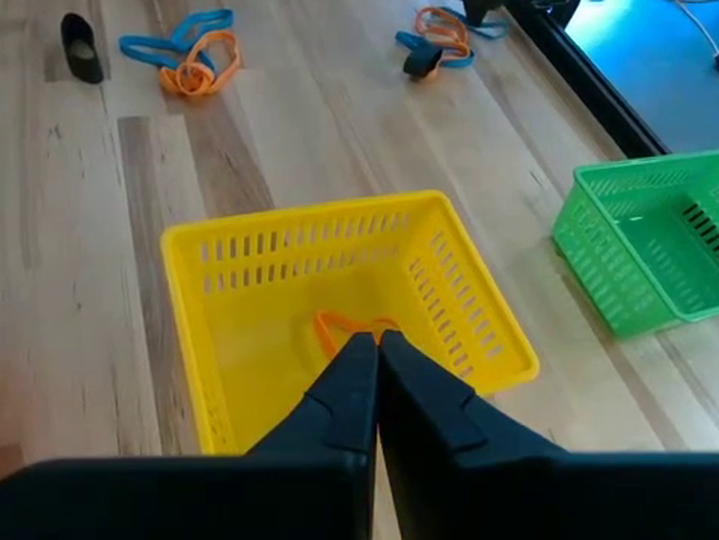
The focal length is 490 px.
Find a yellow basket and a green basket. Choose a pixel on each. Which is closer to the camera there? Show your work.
Yellow basket: pixel (367, 260), depth ~ 29.2 cm
Green basket: pixel (682, 243), depth ~ 37.0 cm
Depths: 29.2 < 37.0
Closer: yellow basket
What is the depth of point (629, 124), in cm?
42.2
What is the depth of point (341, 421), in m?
0.065
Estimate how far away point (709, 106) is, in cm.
225.1
